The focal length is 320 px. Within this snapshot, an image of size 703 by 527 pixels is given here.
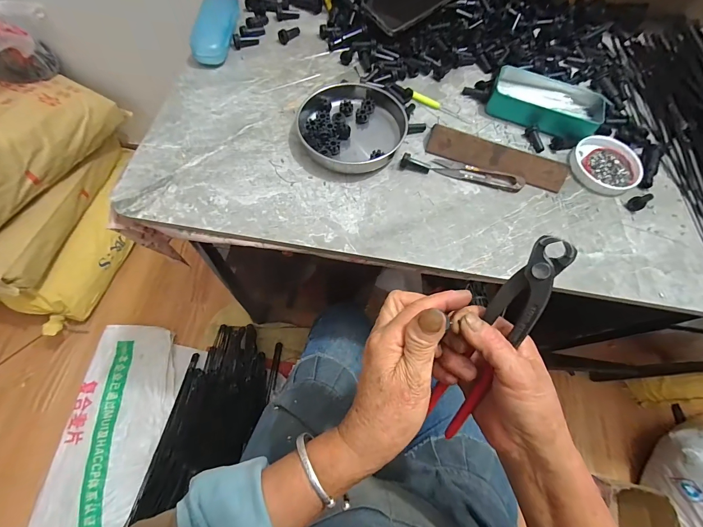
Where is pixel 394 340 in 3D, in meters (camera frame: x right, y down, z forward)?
(0.032, 0.057, 0.237)

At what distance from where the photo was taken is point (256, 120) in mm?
441

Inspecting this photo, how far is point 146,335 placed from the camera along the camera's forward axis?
102.1 cm

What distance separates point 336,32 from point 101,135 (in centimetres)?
85.9

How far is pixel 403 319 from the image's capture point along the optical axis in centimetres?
24.6

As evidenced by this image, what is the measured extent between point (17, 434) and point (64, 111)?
0.927 m

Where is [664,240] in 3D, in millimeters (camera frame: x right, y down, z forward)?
(402, -29, 410)

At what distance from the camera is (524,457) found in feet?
0.788

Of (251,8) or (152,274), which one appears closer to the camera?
(251,8)

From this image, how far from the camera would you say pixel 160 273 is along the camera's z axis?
112.0 cm

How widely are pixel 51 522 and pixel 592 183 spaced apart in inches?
55.85

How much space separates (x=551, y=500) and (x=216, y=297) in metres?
1.065

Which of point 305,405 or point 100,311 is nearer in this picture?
point 305,405

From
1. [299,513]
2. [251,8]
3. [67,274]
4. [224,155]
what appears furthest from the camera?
[67,274]

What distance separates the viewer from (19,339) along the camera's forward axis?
3.401ft

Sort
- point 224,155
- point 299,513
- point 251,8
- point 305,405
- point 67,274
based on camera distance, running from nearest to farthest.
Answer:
1. point 299,513
2. point 224,155
3. point 305,405
4. point 251,8
5. point 67,274

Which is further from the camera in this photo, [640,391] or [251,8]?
[640,391]

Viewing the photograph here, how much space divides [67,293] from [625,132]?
1.379 meters

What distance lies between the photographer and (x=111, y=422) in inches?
36.71

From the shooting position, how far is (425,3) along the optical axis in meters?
0.592

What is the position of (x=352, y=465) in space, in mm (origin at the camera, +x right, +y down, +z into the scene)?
(0, 139, 221)

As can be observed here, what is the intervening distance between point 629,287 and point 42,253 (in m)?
1.288

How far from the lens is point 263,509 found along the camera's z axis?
0.220 m
